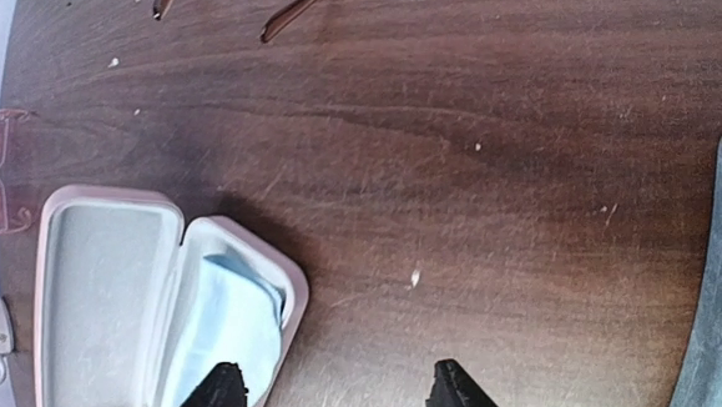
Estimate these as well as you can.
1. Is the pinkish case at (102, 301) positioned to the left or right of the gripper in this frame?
left
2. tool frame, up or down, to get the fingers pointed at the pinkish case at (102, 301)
down
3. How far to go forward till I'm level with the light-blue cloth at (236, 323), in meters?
0.075
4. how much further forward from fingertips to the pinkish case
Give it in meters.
0.071
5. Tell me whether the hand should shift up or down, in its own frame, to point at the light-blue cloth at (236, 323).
down
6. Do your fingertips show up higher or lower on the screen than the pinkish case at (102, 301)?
lower
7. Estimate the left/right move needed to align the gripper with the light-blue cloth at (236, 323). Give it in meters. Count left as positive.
+0.045
